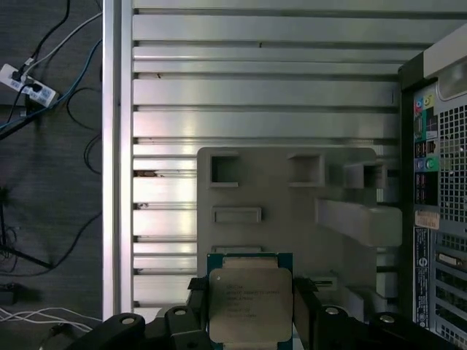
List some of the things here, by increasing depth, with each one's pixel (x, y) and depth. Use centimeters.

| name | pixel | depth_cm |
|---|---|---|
| black tripod | [4, 247] | 105.5 |
| white power strip | [47, 95] | 113.3 |
| black cable | [96, 138] | 115.6 |

